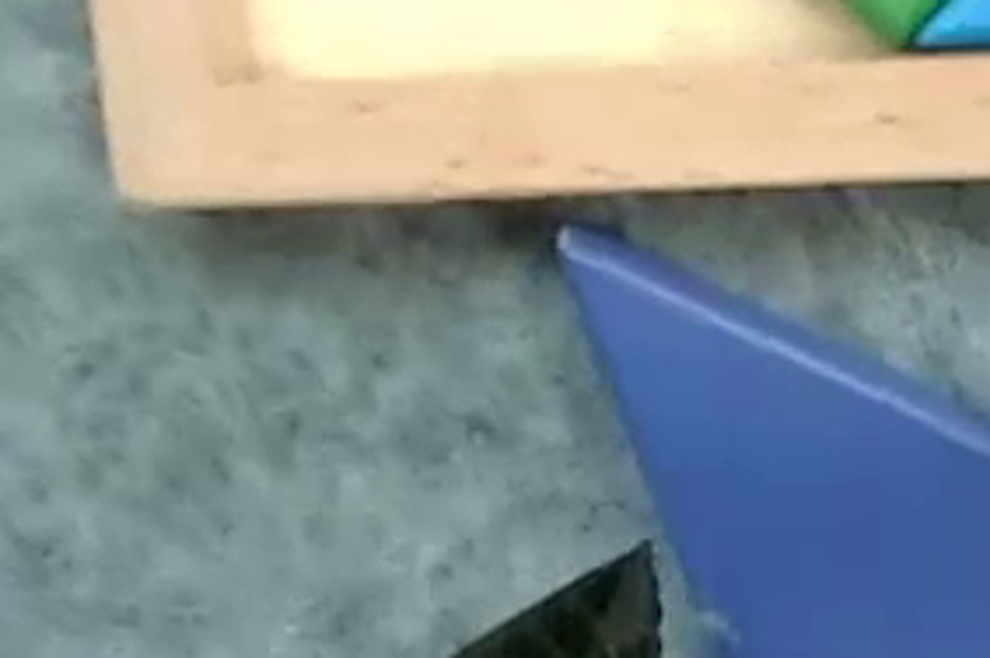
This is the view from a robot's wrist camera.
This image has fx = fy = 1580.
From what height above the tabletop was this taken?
13.0cm
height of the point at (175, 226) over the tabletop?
0.0cm
